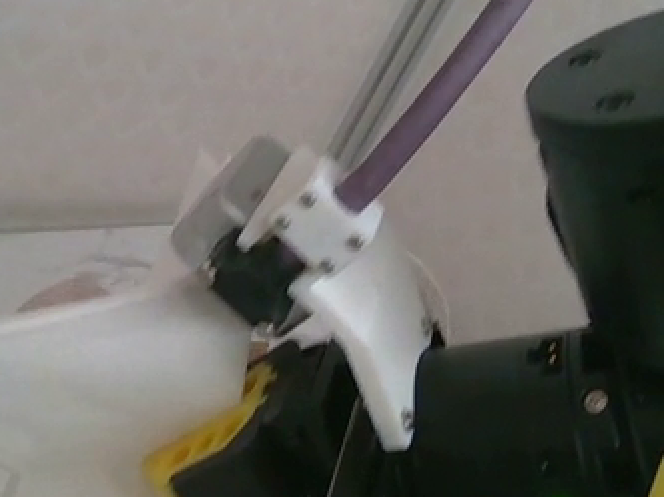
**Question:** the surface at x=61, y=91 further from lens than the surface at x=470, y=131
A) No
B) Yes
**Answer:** A

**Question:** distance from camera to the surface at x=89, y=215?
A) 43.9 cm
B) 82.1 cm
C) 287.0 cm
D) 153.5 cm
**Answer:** B

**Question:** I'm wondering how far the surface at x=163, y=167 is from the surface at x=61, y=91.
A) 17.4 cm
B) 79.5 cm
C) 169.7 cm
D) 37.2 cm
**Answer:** A

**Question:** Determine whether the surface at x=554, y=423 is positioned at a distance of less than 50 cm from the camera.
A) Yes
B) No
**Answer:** A

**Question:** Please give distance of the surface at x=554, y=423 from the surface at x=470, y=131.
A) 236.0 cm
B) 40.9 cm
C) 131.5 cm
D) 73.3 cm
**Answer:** D

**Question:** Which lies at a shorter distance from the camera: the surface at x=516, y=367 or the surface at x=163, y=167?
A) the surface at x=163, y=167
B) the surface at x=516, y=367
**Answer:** B

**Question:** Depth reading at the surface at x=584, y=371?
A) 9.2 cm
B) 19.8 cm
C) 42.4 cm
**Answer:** B

